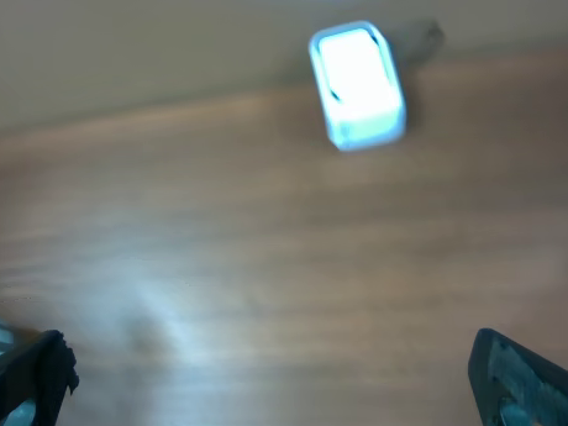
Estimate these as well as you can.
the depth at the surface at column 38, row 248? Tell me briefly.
About 0.546 metres.

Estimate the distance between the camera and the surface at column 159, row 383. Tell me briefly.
Estimated at 0.434 metres.

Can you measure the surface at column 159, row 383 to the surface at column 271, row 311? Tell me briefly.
0.144 metres

